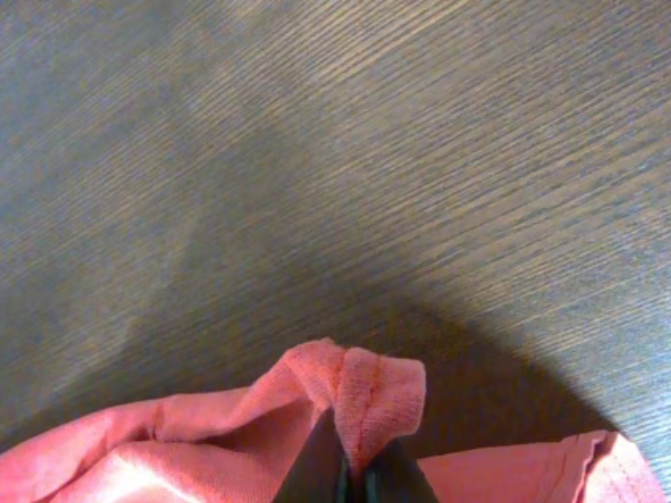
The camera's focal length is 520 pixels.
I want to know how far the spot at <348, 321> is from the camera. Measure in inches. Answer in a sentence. Relative to the camera, the spot at <348, 321> sits at a depth of 8.8 inches.
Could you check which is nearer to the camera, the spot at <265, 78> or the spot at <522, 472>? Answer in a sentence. From the camera's viewpoint, the closer of the spot at <265, 78> and the spot at <522, 472> is the spot at <522, 472>.
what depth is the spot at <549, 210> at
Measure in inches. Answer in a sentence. The spot at <549, 210> lies at roughly 7.7 inches from the camera.
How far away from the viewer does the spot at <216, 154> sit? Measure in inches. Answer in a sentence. In camera coordinates, the spot at <216, 154> has a depth of 9.6 inches.
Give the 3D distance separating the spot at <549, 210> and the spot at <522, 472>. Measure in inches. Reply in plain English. Straight-line distance, the spot at <549, 210> to the spot at <522, 472>: 4.0 inches.
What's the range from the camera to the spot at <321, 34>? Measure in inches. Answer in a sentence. The spot at <321, 34> sits 8.9 inches from the camera.
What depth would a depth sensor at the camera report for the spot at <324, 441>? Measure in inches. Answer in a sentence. The distance between the lens and the spot at <324, 441> is 3.1 inches.
